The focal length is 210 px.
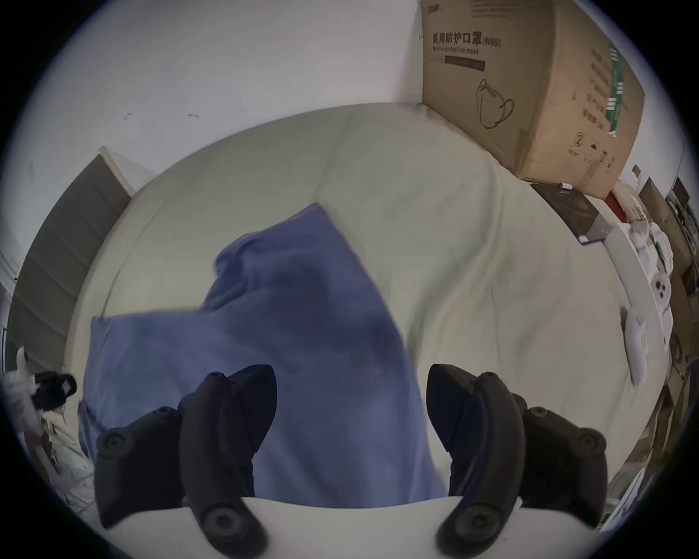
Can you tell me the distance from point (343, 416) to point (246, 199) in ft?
1.120

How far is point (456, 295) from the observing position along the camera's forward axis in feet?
0.602

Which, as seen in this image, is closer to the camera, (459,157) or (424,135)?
(459,157)

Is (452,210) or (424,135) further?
(424,135)

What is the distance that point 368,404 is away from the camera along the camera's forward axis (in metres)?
0.144

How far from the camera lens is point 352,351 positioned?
0.167 m

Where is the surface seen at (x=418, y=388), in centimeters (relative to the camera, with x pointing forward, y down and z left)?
(14.7, 8.8, -5.6)

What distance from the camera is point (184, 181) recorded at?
43.8 cm

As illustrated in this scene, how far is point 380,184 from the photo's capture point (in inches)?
11.21

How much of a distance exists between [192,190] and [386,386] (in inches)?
22.68

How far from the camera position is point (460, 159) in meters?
0.317

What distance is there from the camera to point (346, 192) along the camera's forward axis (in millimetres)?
280

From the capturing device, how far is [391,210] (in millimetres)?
252

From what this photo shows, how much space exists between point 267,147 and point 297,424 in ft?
1.859

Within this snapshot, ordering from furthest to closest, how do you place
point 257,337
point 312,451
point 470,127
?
point 470,127 > point 257,337 > point 312,451

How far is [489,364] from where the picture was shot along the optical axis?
5.78 inches

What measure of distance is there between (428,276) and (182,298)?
305 millimetres

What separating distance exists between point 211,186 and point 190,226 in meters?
0.133

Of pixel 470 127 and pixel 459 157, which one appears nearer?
pixel 459 157

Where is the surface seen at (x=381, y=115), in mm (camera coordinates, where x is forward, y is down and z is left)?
(484, -487, -95)

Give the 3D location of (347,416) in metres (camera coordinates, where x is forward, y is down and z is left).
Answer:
(0.141, 0.108, 0.001)

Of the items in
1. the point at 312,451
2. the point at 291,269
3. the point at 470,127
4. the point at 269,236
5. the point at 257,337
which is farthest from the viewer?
the point at 470,127

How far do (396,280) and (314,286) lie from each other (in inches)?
3.15
